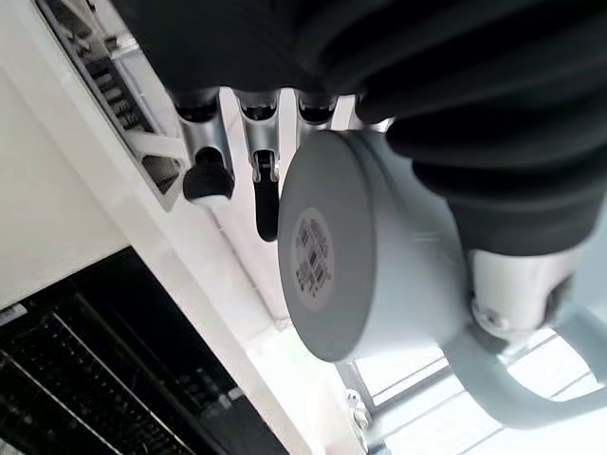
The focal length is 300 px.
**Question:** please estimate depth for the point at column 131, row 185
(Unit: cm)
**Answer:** 35.7 cm, roughly.

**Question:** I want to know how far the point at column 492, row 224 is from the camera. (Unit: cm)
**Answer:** Roughly 6.4 cm from the viewpoint.

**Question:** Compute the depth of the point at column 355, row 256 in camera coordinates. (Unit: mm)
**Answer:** 89 mm or so.

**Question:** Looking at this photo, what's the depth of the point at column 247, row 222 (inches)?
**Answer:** Close to 38.4 in.

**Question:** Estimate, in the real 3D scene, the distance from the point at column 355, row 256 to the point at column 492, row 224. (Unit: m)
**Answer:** They're about 0.037 m apart.

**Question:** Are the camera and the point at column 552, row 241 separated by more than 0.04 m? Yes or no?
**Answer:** yes

